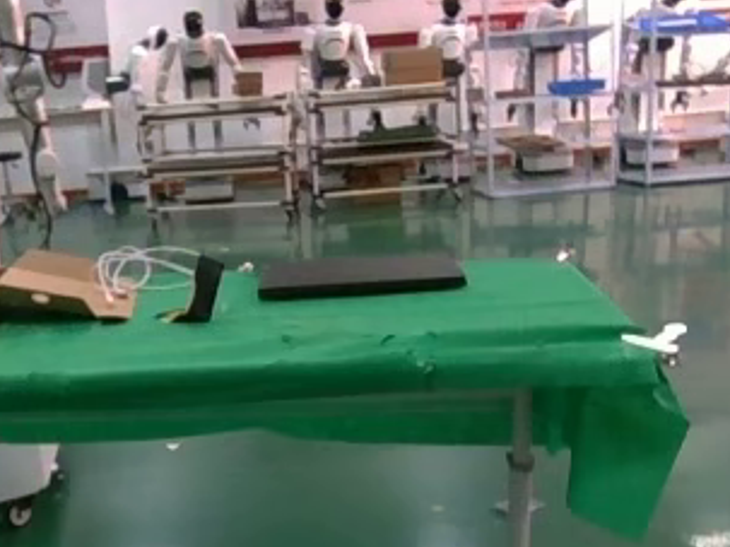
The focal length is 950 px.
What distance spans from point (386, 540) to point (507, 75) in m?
5.390

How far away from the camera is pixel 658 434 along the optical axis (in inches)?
46.75

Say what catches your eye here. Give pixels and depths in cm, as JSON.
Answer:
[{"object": "green-covered table", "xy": [201, 365], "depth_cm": 116.2}]

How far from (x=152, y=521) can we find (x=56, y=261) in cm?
91.8

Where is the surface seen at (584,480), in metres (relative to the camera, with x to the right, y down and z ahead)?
(0.272, 0.263, 1.222)

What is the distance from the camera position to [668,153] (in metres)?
7.138

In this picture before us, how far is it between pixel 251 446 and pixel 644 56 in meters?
5.140

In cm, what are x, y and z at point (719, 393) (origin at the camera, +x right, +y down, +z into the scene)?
(110.3, 38.9, 315.0)

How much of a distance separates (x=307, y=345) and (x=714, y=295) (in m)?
3.383

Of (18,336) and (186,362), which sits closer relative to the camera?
(186,362)

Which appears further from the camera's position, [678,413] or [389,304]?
[389,304]

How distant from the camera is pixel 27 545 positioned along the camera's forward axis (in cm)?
216.7

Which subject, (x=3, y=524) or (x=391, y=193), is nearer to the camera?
(x=3, y=524)

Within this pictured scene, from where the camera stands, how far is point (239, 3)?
7211mm

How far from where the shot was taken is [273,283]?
60.17 inches

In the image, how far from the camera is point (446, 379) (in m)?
1.140

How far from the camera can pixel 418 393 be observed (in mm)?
1158

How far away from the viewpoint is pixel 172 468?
2.607 meters
